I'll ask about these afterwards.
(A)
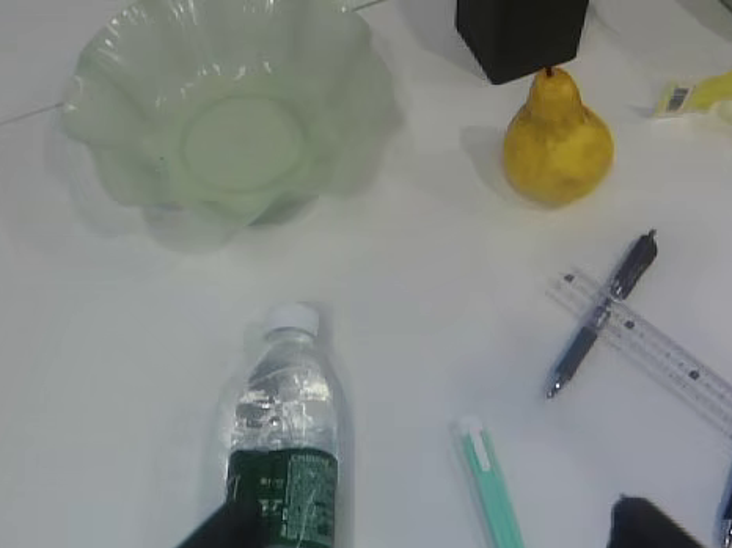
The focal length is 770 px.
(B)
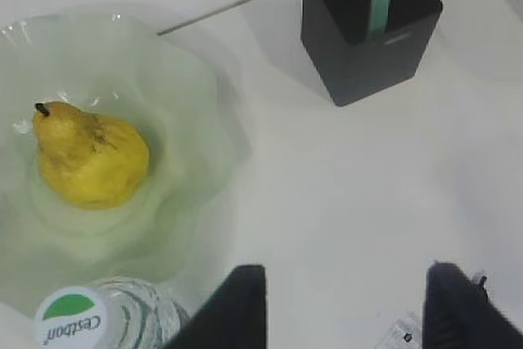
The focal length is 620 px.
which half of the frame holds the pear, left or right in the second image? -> Left
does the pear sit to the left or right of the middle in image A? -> Right
